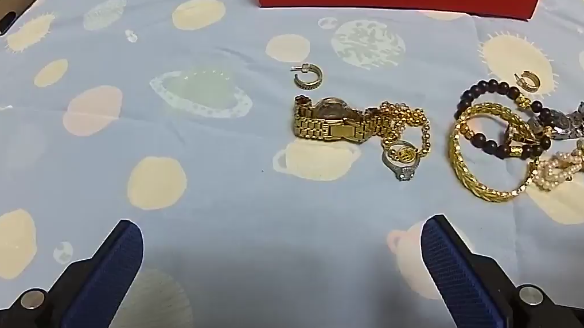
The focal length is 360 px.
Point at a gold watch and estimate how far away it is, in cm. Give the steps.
Position in the image: (328, 119)
Edge pixels: (293, 117), (381, 122)
Span in pixels = √((381 − 293)² + (122 − 117)²) = 88 px
True span ≈ 5.1 cm
Depth = focal length × true span ÷ span in pixels = 360 × 5.1 ÷ 88 = 20.9 cm
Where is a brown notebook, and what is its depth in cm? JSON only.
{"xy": [6, 0], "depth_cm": 33.9}
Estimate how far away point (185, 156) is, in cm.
19.8
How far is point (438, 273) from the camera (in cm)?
9.5
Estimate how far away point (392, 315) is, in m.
0.14
